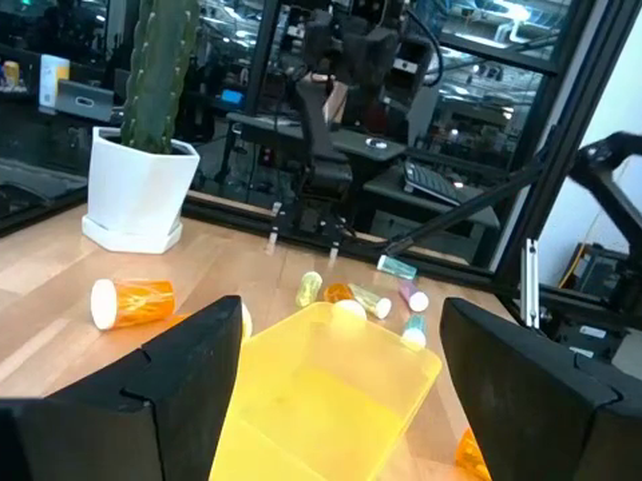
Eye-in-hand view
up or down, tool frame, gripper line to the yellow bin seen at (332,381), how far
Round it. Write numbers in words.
down twenty-one centimetres
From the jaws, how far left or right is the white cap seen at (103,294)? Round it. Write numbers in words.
left nineteen centimetres
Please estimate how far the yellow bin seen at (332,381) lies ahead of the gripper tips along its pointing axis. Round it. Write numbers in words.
twenty-five centimetres
